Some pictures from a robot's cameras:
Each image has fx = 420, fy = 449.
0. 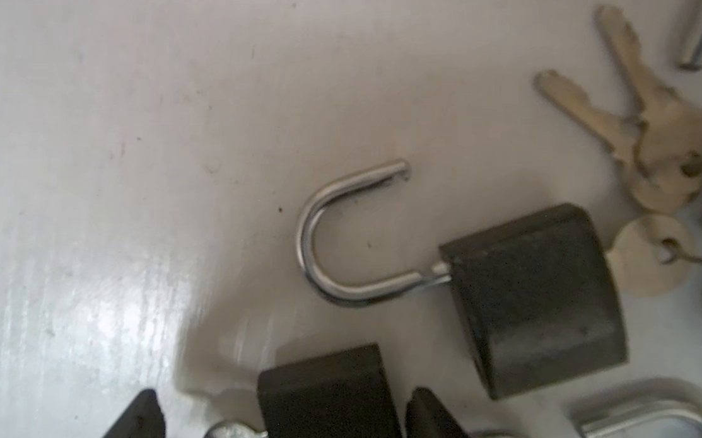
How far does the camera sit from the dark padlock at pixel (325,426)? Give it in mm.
97 millimeters
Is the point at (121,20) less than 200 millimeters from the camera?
Yep
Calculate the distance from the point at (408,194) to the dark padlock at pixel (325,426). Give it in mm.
51 millimeters
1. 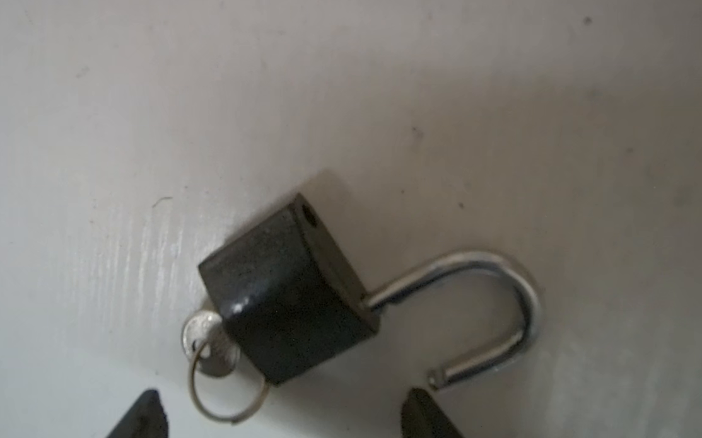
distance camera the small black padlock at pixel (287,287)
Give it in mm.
87 millimeters
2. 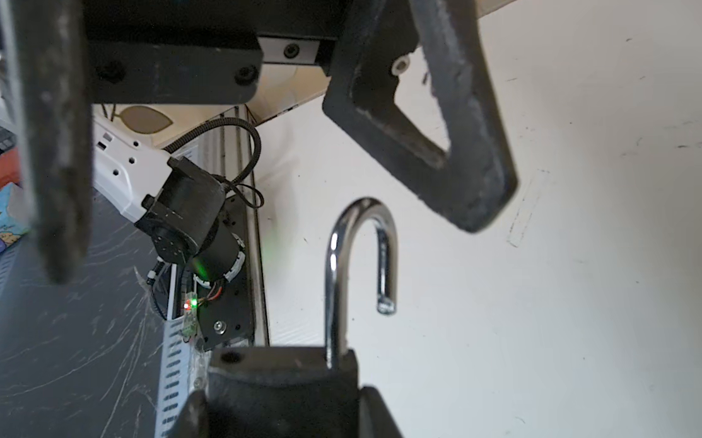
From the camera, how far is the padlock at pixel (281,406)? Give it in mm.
87 millimeters
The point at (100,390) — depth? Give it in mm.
474 millimeters
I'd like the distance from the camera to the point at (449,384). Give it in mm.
384 millimeters
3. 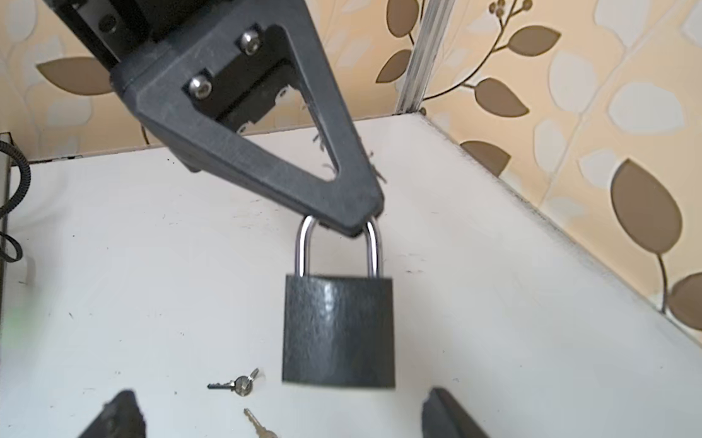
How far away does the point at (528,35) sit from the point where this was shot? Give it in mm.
691 millimeters
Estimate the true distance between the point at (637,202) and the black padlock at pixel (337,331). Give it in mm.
631 millimeters
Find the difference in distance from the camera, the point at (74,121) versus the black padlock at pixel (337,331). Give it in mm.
452 millimeters
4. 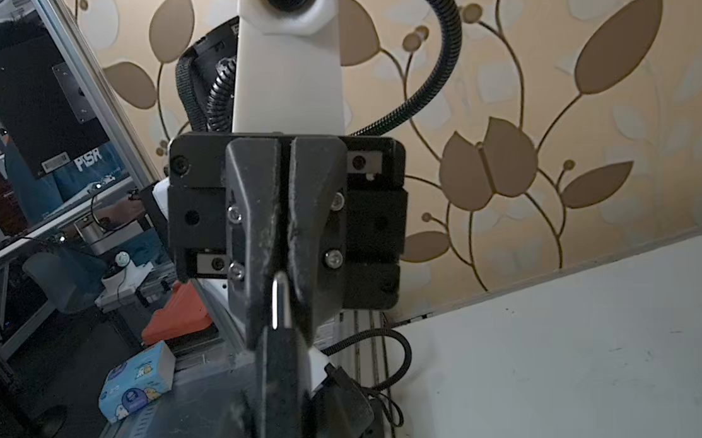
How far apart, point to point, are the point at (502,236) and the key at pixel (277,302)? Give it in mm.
747 millimeters
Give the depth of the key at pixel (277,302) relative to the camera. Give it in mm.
104 millimeters
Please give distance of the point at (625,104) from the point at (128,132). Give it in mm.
812 millimeters
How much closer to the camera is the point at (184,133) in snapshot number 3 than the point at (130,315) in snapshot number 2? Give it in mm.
404 millimeters
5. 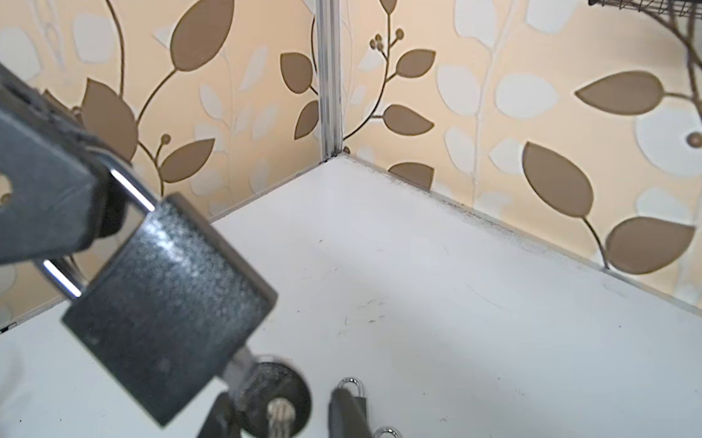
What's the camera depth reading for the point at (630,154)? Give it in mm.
572 millimeters
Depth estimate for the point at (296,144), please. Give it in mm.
875 millimeters
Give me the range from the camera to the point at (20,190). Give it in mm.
66 millimeters
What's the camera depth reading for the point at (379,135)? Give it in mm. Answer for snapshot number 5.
836 millimeters
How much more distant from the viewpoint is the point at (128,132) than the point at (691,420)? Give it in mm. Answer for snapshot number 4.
190 millimeters
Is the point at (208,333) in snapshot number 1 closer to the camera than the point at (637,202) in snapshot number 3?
Yep
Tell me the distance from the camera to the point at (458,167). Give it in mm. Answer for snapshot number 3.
752 millimeters
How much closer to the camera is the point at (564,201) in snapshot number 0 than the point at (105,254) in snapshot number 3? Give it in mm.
343 millimeters
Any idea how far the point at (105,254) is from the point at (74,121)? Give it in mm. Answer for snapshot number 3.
261 millimeters
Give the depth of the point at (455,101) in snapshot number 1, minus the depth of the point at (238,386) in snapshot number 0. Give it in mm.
-20 millimeters
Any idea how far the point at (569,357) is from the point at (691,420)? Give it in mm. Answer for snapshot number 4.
128 millimeters
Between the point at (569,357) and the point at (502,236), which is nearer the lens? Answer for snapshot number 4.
The point at (569,357)
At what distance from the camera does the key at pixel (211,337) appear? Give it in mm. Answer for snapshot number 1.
110 millimeters
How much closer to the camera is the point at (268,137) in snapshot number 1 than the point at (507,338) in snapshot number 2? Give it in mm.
298 millimeters
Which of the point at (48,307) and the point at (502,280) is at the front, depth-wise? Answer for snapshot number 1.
The point at (502,280)
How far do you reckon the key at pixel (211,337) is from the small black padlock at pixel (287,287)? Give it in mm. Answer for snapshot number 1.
36 millimeters
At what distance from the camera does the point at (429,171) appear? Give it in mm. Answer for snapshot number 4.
746 millimeters
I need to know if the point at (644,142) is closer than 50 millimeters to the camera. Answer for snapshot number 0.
Nope
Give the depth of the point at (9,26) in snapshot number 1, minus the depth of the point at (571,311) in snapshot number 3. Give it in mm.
-475 millimeters
